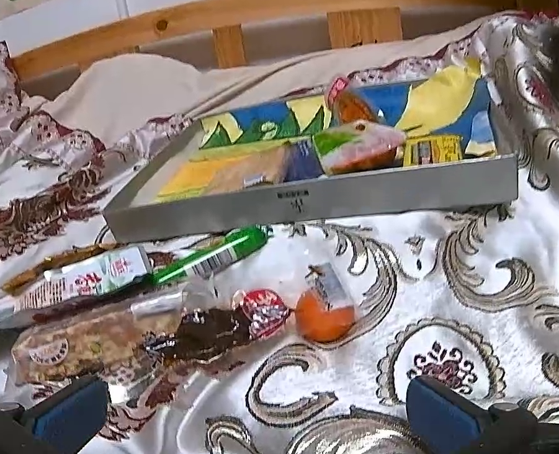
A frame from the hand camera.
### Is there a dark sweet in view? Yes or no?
yes

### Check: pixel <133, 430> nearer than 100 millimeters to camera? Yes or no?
no

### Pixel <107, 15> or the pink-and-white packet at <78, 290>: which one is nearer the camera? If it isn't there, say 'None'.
pink-and-white packet at <78, 290>

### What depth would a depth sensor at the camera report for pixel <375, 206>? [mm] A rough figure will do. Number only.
335

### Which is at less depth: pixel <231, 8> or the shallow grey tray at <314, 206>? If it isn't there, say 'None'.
shallow grey tray at <314, 206>

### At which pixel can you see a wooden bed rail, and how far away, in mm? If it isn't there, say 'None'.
<314, 5>, 691 millimeters

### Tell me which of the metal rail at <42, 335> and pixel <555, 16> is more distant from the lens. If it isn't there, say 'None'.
None

